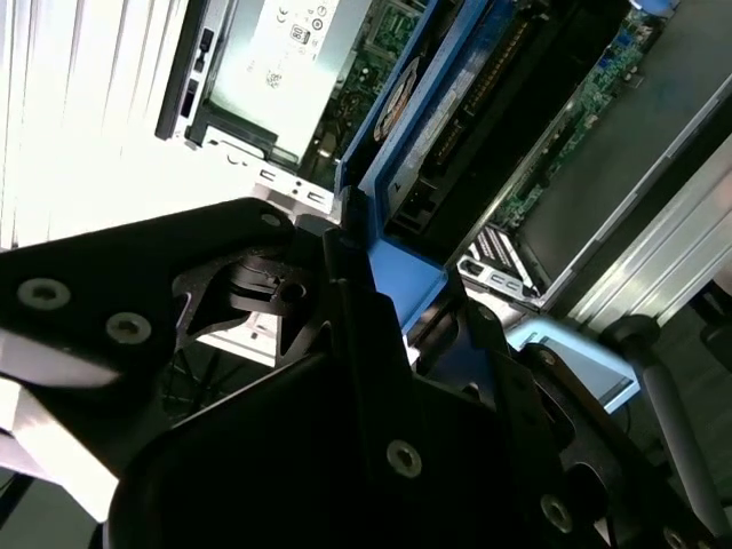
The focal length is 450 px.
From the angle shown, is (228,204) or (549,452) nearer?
(549,452)

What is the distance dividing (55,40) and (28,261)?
0.504 metres

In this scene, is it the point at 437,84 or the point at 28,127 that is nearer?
the point at 437,84

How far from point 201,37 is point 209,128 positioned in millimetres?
57

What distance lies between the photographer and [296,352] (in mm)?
101

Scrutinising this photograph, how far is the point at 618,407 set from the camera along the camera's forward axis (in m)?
0.631

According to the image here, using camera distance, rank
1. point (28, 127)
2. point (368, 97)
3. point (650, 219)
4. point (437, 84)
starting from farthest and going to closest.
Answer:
point (28, 127)
point (368, 97)
point (650, 219)
point (437, 84)

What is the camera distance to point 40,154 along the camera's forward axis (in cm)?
50.1

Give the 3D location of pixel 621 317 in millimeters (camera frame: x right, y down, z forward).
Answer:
(348, 61, 607)

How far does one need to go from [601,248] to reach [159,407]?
0.368 meters

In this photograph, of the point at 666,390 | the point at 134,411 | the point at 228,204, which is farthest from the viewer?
the point at 666,390

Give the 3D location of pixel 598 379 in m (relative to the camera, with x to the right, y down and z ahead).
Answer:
(0.326, 0.149, 0.624)

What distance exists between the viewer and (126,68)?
17.82 inches

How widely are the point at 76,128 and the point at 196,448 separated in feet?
1.787

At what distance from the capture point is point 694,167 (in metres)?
0.321

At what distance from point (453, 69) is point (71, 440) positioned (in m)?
0.123

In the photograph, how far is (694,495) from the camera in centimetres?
53.1

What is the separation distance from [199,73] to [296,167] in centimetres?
9.0

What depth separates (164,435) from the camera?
0.062m

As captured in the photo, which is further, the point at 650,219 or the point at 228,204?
the point at 650,219

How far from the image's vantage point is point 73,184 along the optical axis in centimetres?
51.9

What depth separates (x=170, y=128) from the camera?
0.317 meters

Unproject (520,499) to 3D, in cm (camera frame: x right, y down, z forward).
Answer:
(2.5, 3.6, 7.1)
